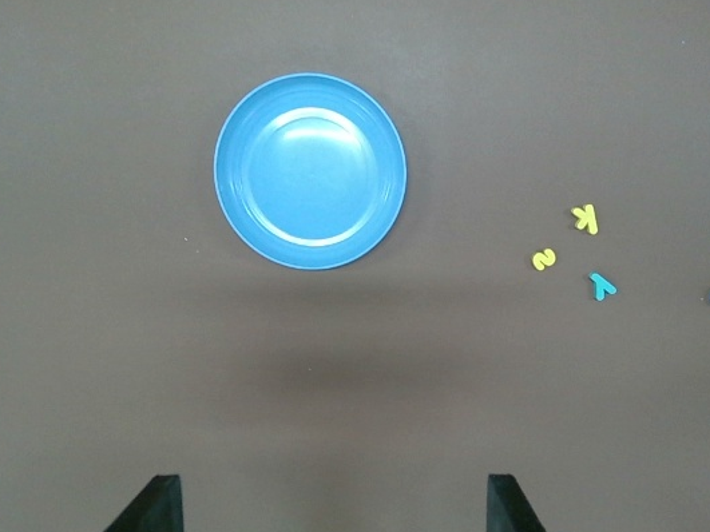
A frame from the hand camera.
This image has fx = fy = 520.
(1) Depth of the spot at x=112, y=411 from the viewer, in centimetres? Number only.
Solution: 62
(2) The spot at x=413, y=185 is how far from the camera, in centimetres? Number only.
Solution: 56
(3) I want to know how far the spot at x=40, y=316 is from the camera. Give it in centimetres. Number only.
Solution: 60
(4) How far does the spot at x=694, y=332 lie from the point of view of this shot, in centimetres? Number only.
Solution: 58
(5) camera to the spot at x=82, y=322 distance pls
Give it in centimetres. Number only.
Solution: 60
